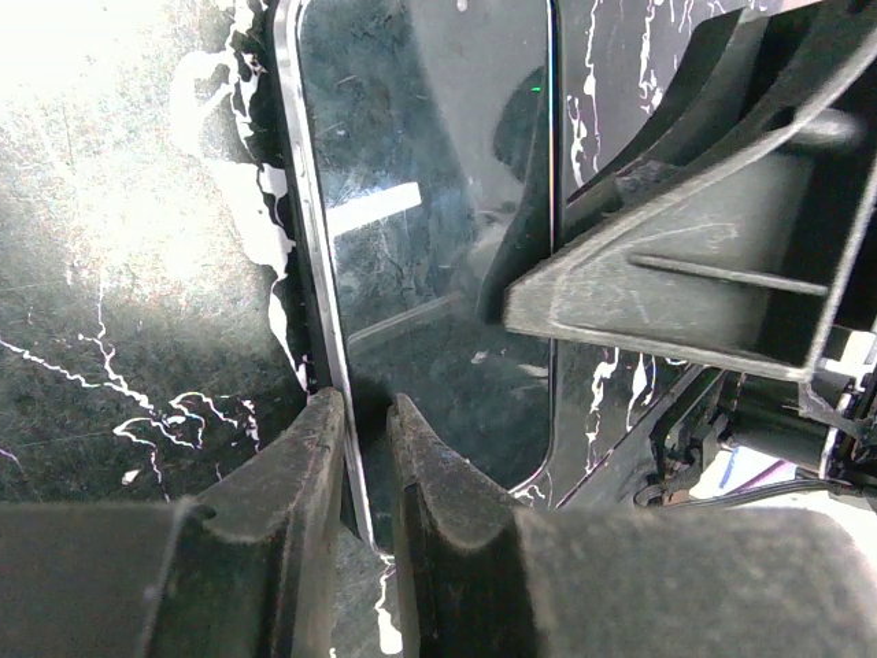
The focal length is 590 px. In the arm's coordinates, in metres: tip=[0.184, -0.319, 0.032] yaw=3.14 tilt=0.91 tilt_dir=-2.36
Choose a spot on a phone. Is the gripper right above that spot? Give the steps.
Phone: at (418, 204)
Where the gripper would land: (362, 404)
Error right in the image ≈ 0.016 m
Error up in the image ≈ 0.048 m
Image right, in the arm's axes = (cos(yaw), sin(yaw)) = (cos(3.14), sin(3.14)) = (-1.000, 0.002)
Image up, in the arm's axes = (-sin(yaw), cos(yaw)) = (-0.002, -1.000)
Move = error right × image right + error up × image up = 0.016 × (-1.000, 0.002) + 0.048 × (-0.002, -1.000) = (-0.016, -0.048) m
Goal = tip + move = (0.184, -0.319) + (-0.016, -0.048) = (0.168, -0.367) m
Distance to move = √((-0.016)² + (-0.048)²) = 0.051 m
Lined up (within 0.02 m)? 0.051 ≥ 0.02, so no
